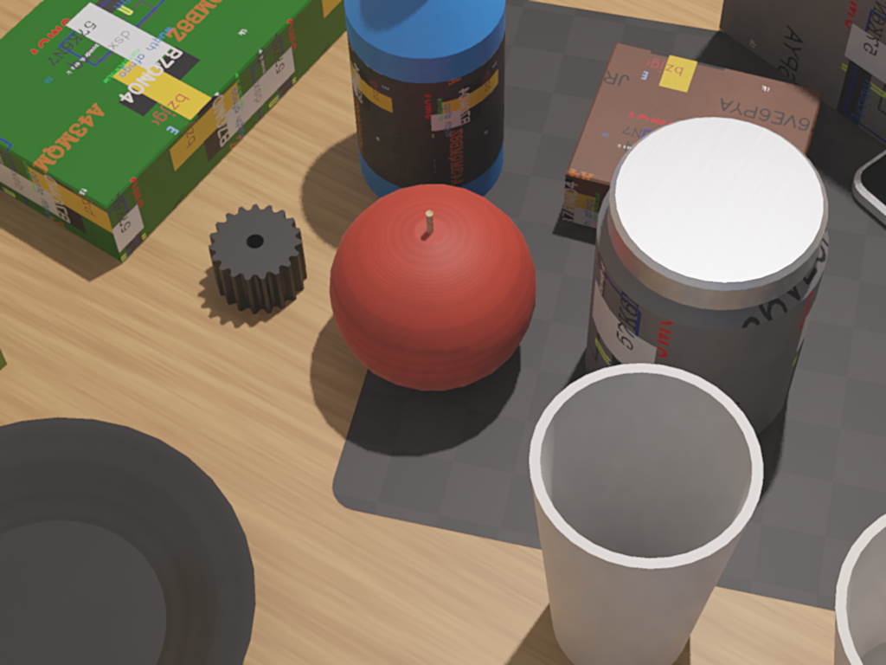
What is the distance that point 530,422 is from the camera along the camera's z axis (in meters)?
0.636

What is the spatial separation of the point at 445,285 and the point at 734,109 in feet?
0.522

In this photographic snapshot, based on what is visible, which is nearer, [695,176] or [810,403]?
[695,176]

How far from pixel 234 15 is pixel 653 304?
0.243 m

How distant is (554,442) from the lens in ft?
1.702

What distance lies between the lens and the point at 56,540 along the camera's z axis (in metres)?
0.609

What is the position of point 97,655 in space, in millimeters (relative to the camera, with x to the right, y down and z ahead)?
(-118, 110, 585)

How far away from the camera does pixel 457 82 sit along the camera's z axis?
62.6 cm

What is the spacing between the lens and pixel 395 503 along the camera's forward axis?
24.35 inches

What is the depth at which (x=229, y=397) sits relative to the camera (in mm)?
645

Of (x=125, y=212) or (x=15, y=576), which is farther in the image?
(x=125, y=212)

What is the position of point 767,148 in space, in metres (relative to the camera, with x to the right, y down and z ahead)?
(0.107, -0.061, 0.567)

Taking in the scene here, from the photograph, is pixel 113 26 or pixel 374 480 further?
pixel 113 26

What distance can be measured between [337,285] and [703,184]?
137mm

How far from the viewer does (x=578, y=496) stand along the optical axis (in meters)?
0.559

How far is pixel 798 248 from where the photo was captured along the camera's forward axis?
545 millimetres

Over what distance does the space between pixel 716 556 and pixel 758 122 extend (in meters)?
0.238
